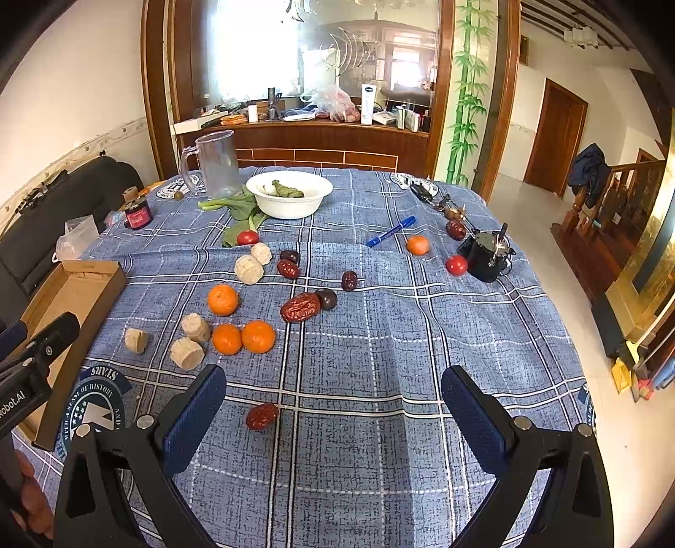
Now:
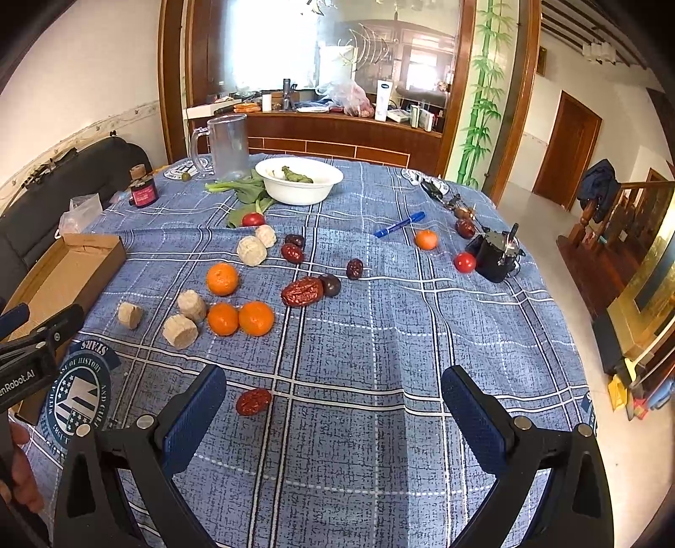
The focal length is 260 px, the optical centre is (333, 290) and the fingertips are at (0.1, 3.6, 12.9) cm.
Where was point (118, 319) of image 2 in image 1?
[125, 344]
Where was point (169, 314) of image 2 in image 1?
[175, 337]
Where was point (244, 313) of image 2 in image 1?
[246, 332]
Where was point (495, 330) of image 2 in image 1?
[489, 331]
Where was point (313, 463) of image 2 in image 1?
[321, 469]
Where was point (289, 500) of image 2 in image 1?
[302, 504]
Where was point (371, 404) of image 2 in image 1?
[373, 411]
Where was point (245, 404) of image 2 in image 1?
[254, 419]
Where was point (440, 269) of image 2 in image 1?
[432, 274]
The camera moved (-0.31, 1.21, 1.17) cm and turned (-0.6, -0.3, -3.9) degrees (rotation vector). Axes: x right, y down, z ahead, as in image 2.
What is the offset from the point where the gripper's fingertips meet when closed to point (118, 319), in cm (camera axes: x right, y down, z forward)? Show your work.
Match in image 1: (125, 344)
Lens distortion: too large to triangulate
Estimated depth ≈ 20.9 cm
Right of the camera ≈ -23.4 cm
Down from the camera ≈ 3.1 cm
From the fingertips = (right, down, depth) - fingertips = (-23.4, 3.1, 20.9) - (0.1, 3.6, 12.9) = (-23.5, -0.5, 8.0) cm
Is that point where the fingertips would close? no
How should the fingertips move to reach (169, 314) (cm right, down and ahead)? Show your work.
Match in image 1: (175, 337)
Lens distortion: too large to triangulate
Estimated depth ≈ 24.5 cm
Right of the camera ≈ -18.1 cm
Down from the camera ≈ 2.6 cm
From the fingertips = (right, down, depth) - fingertips = (-18.1, 2.6, 24.5) - (0.1, 3.6, 12.9) = (-18.2, -1.0, 11.6) cm
Is that point where the fingertips would close? no
